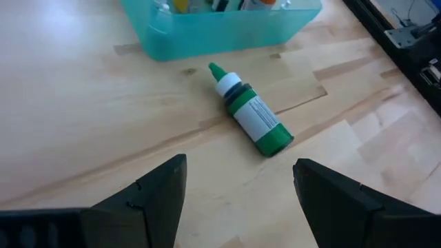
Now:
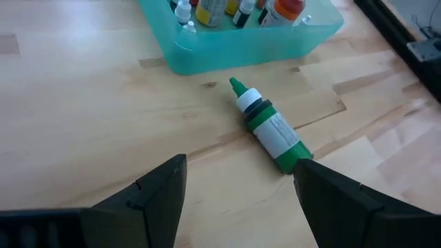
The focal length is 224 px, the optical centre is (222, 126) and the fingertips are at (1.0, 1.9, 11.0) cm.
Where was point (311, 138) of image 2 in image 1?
[292, 122]
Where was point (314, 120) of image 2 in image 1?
[296, 105]
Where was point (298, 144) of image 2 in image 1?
[278, 127]
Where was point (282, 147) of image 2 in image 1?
[263, 131]
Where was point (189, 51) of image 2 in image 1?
[165, 34]
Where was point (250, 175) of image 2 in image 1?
[232, 159]
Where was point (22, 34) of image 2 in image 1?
out of view
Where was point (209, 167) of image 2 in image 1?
[189, 152]
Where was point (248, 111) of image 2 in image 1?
[227, 96]
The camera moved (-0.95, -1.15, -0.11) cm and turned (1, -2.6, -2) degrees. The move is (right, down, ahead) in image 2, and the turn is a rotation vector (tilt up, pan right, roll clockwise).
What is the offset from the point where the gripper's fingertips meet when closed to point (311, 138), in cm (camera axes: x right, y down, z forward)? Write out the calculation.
Match in image 1: (292, 122)
Lens distortion: small
Without the rotation = (292, 122) rotated by (-1, 2.6, 2) degrees = (303, 129)
Disparity in y = 129 - 138 = -9 px, too small to triangulate
Depth by eye ≈ 28.1 cm
Right of the camera = (x - centre x) × depth / focal length = (311 - 222) × 28.1 / 224 = 11.2 cm
Down from the camera = (y - centre y) × depth / focal length = (138 - 126) × 28.1 / 224 = 1.5 cm
Offset = (right, down, depth) - fingertips = (11.2, 1.5, 28.1) - (1.0, 1.9, 11.0) = (10.2, -0.4, 17.1) cm
Would the fingertips close on that exact spot? no
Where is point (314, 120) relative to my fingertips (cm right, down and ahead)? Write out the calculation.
Match in image 1: (296, 105)
Lens distortion: small
Without the rotation = (296, 105) rotated by (-1, 2.6, 2) degrees = (308, 111)
Disparity in y = 111 - 120 = -9 px, too small to triangulate
Depth by eye ≈ 29.9 cm
Right of the camera = (x - centre x) × depth / focal length = (314 - 222) × 29.9 / 224 = 12.3 cm
Down from the camera = (y - centre y) × depth / focal length = (120 - 126) × 29.9 / 224 = -0.8 cm
Offset = (right, down, depth) - fingertips = (12.3, -0.8, 29.9) - (1.0, 1.9, 11.0) = (11.3, -2.7, 18.9) cm
Would the fingertips close on that exact spot? no
